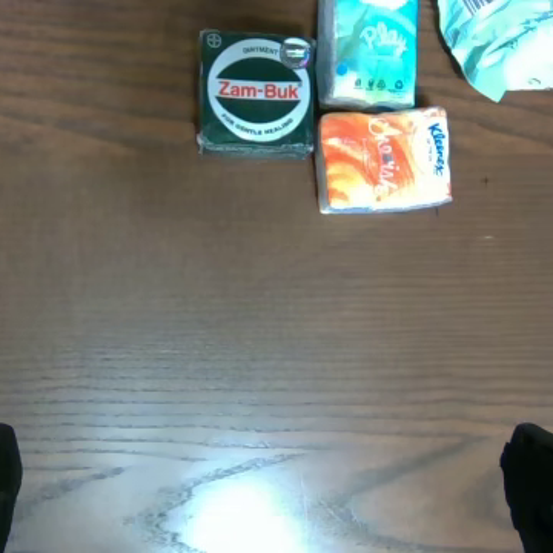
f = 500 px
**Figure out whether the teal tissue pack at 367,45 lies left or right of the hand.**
Aligning the TCP with the teal tissue pack at 367,45 requires a shift to the right.

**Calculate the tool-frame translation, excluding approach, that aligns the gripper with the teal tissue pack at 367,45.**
Aligning the claw with the teal tissue pack at 367,45 in the gripper's frame takes 2.3 inches right and 2.6 inches up.

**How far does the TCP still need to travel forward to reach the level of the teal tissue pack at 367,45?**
Counting only the direction the gripper points, the teal tissue pack at 367,45 is ahead of the jaw tips by 8.9 inches.

